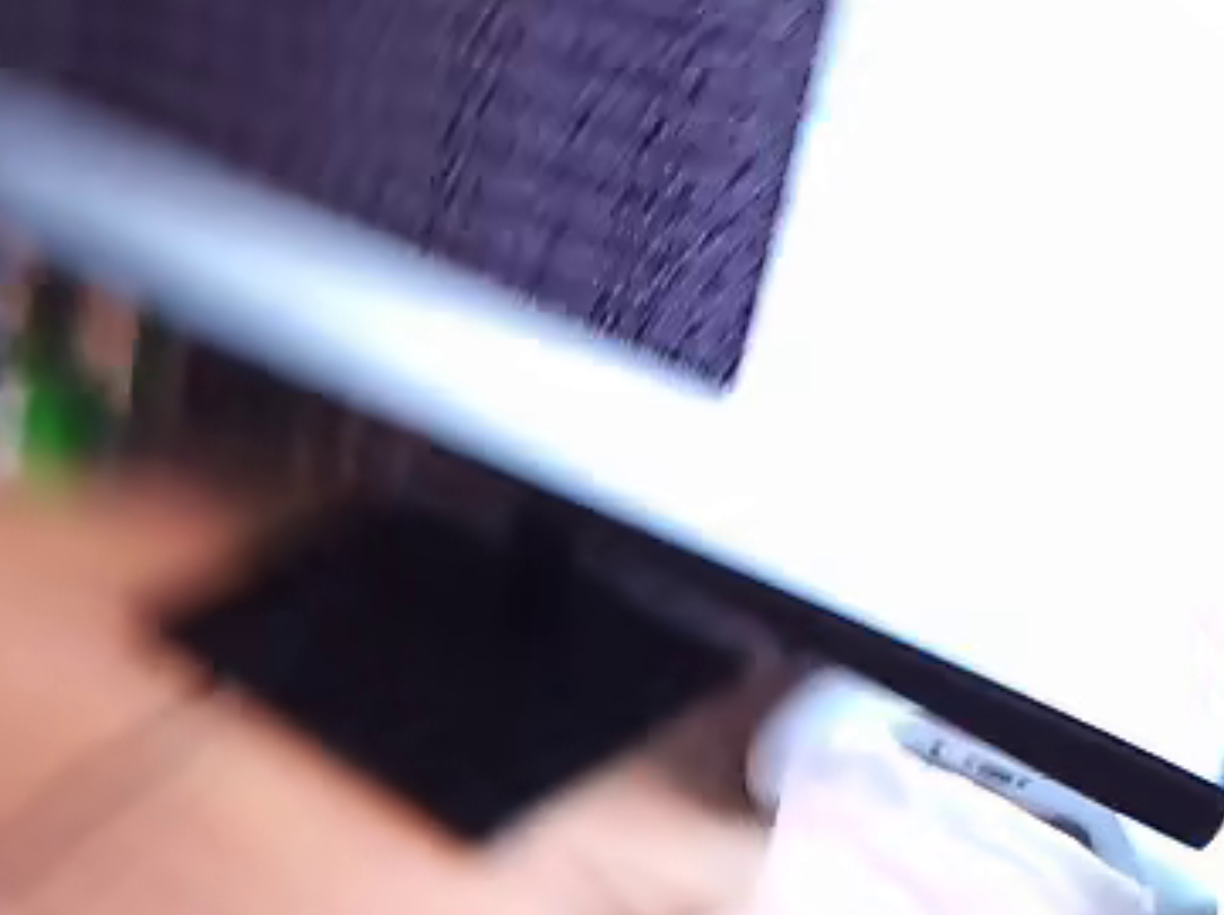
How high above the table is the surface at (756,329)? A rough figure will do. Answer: 19 cm
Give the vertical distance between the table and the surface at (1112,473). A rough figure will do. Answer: 19 cm
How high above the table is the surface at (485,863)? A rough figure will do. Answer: 0 cm
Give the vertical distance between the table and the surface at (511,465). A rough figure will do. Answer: 12 cm
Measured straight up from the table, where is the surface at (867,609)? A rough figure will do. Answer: 13 cm
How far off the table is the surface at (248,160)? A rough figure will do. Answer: 19 cm
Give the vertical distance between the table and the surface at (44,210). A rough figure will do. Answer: 14 cm
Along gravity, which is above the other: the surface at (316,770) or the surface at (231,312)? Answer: the surface at (231,312)
